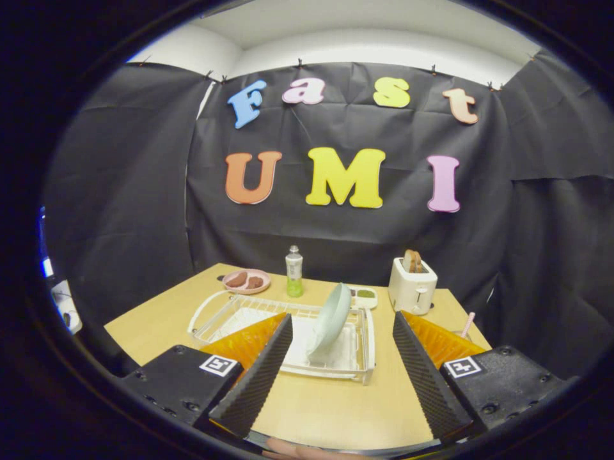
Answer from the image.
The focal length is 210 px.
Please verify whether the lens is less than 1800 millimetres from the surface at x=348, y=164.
Yes
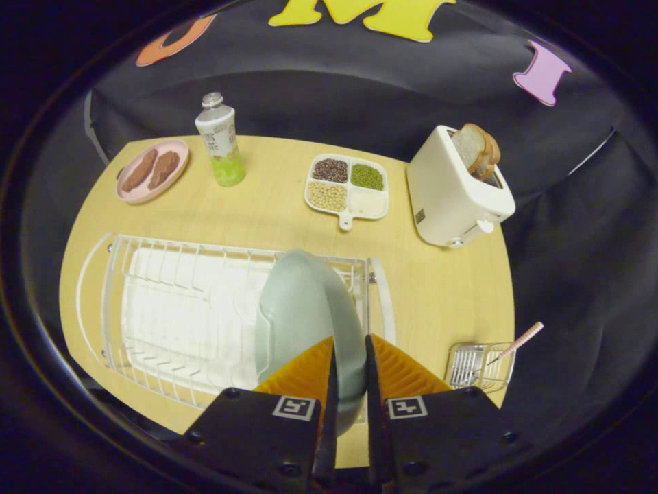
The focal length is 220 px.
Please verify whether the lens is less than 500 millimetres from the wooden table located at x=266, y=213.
Yes
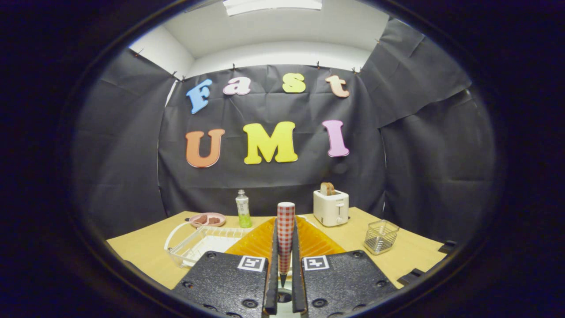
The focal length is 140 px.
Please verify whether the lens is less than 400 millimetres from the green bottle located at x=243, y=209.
No
